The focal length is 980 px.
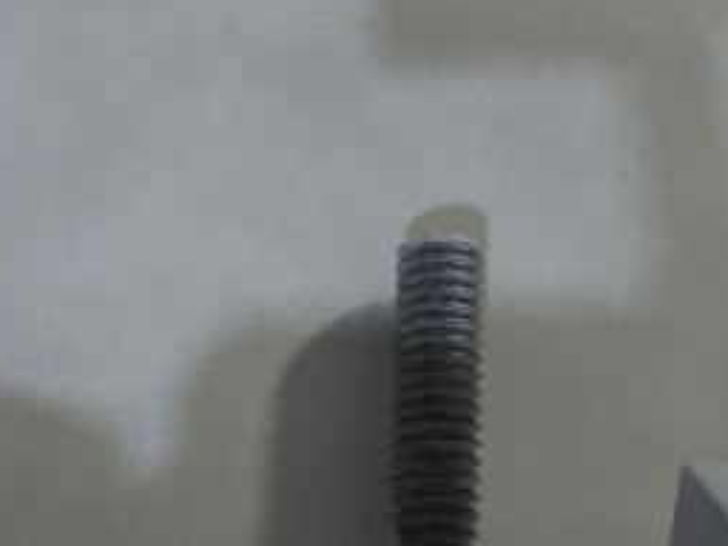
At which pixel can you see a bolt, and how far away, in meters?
(433, 482), 0.124 meters

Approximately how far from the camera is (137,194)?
138mm

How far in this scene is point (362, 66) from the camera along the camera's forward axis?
0.155 meters

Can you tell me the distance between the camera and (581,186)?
0.159 meters

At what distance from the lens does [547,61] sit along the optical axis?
16.5 cm

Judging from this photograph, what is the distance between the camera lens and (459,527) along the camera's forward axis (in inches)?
4.87

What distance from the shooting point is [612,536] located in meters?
0.143

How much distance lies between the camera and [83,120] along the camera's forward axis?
13.9cm

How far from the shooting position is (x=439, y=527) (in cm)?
12.1
